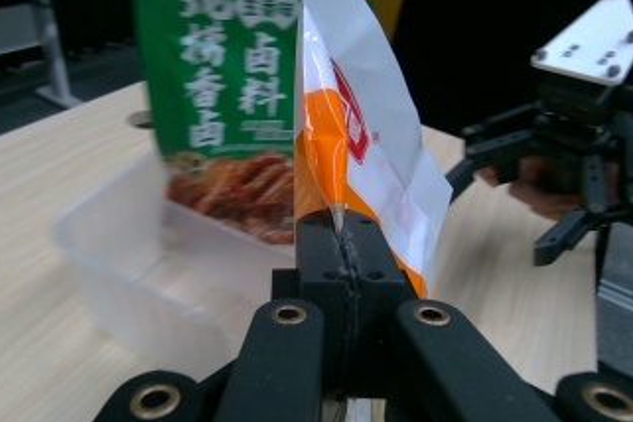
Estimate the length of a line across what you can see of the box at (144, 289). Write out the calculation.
Physical size ≈ 9.8 cm
Edge pixels: (114, 336), (195, 214)
Size in the image = √((195 - 114)² + (336 - 214)²) = 146 px
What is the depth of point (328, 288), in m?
0.08
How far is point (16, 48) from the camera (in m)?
1.78
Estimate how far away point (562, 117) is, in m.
0.30
